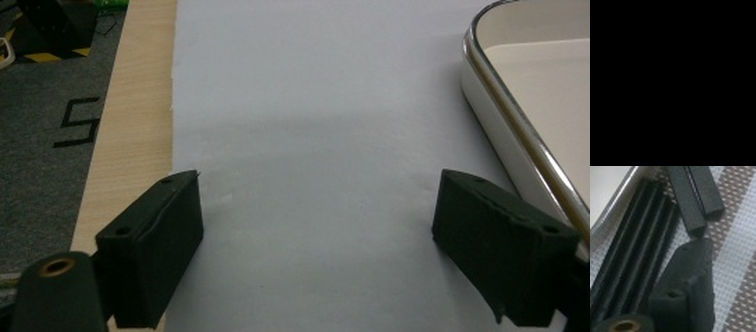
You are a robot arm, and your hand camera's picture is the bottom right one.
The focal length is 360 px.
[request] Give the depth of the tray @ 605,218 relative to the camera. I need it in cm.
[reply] 11.5 cm
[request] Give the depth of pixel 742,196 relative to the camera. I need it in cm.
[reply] 12.8 cm
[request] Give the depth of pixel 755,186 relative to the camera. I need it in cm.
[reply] 12.8 cm
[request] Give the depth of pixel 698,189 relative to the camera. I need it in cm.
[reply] 9.9 cm
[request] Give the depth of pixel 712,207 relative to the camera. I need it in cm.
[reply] 9.0 cm
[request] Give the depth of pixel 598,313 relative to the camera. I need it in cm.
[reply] 12.3 cm
